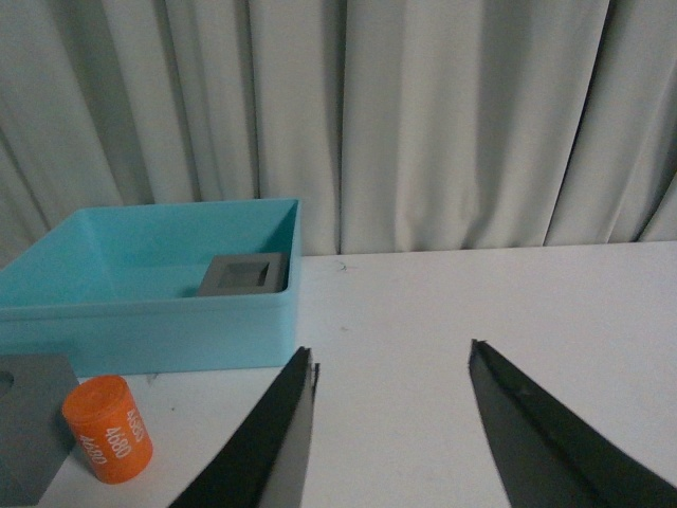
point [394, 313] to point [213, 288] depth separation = 3.5 inches
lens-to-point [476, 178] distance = 24.1 inches
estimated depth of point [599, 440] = 2.6 inches
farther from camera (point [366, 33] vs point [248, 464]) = point [366, 33]
